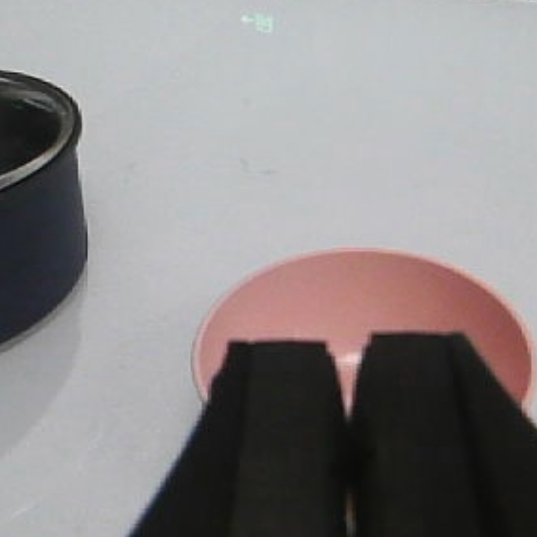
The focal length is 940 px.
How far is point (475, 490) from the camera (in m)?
0.087
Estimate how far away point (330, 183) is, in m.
0.597
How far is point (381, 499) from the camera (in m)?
0.086
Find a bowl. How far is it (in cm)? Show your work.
Position in the image: (334, 298)
Edge pixels: (200, 327), (522, 327)
Size in pixels = 522 - 200 = 322 px
Actual size ~ 13.3 cm
Depth = focal length * actual size / size in pixels = 940 * 13.3 / 322 = 38.8 cm
